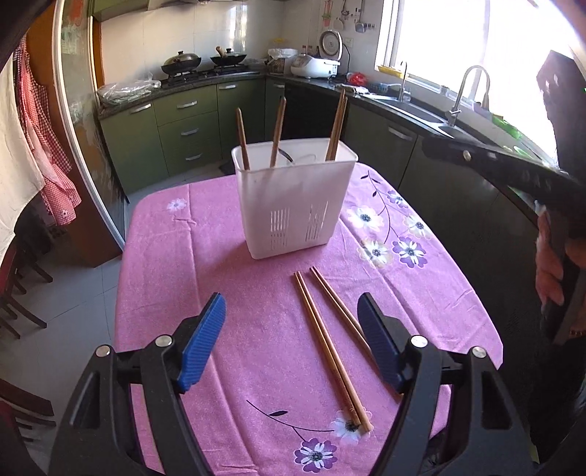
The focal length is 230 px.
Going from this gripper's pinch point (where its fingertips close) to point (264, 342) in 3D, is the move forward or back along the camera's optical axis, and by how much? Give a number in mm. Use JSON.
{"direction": "forward", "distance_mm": 127}

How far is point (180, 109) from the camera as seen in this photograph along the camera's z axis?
1.256 meters

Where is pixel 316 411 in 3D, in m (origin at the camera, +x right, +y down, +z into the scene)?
(0.029, 0.196, 0.201)

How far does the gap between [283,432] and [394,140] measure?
1053mm

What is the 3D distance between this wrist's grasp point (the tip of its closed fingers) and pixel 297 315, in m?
0.166

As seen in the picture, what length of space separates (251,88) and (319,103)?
0.682 m

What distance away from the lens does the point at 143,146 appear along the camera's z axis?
1274 mm

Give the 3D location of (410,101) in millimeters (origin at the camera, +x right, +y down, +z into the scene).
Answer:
(776, -896, 1104)

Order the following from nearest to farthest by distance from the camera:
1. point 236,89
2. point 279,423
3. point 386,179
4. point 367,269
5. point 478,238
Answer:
point 279,423 < point 367,269 < point 478,238 < point 386,179 < point 236,89

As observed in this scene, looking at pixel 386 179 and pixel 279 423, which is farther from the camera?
pixel 386 179

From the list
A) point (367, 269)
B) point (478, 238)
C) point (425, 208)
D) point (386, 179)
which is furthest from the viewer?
point (386, 179)

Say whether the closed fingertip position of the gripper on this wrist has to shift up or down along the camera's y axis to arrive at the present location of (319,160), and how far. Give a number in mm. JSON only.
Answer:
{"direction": "up", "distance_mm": 145}

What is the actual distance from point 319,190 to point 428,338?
0.865 ft

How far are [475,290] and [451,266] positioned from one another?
68.1cm

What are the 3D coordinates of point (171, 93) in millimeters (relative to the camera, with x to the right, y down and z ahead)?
(-813, -993, 1133)

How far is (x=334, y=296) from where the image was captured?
0.993ft

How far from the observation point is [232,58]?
1.312m

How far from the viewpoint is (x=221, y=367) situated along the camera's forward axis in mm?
230

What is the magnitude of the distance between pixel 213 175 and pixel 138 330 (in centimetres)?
169.4

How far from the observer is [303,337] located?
26.5 centimetres

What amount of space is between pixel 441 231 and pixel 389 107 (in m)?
0.615

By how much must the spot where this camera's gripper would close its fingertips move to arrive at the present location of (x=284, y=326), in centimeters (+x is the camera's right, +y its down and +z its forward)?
(-0.8, 7.6, 14.2)

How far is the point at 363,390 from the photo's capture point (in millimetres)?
218

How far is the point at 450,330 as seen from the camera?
0.874 feet

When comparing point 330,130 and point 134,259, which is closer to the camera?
point 134,259

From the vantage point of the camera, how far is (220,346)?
248 mm
